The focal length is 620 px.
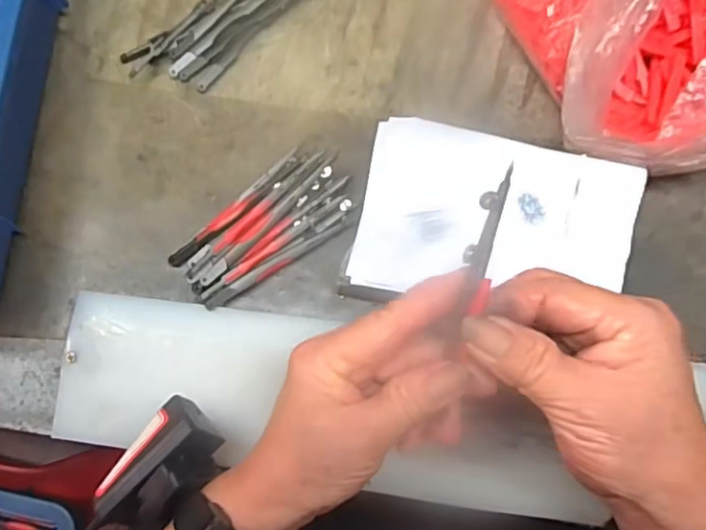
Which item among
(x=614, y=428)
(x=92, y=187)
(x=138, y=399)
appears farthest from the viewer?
(x=92, y=187)

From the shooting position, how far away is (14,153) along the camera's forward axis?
350 millimetres

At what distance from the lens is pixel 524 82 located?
40.9 cm

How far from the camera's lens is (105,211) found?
0.376 m

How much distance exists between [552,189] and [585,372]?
12.7 centimetres

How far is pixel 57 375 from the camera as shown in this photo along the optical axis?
35.3 centimetres

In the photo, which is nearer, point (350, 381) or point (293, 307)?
point (350, 381)

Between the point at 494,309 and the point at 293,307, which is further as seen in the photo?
the point at 293,307

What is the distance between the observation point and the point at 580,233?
0.345 meters

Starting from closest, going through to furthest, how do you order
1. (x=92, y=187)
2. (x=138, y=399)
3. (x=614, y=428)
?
(x=614, y=428) → (x=138, y=399) → (x=92, y=187)

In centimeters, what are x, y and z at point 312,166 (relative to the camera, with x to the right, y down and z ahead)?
(-2.7, -5.5, 37.3)

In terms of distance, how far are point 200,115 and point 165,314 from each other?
0.129 m

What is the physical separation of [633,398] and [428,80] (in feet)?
0.768

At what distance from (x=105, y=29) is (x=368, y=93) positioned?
17.5 centimetres

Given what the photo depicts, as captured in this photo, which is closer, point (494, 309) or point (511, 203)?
point (494, 309)

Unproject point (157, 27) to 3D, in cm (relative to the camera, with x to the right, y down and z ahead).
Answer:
(-13.0, -15.2, 40.8)

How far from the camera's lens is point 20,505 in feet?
1.335

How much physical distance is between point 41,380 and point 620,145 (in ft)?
1.139

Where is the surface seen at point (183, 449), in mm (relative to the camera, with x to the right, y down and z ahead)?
(-81, 88, 277)

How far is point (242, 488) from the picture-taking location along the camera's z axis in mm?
265

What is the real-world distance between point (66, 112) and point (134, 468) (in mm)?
245

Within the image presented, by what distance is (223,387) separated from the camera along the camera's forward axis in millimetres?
348

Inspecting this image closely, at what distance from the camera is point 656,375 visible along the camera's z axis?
25.1 cm
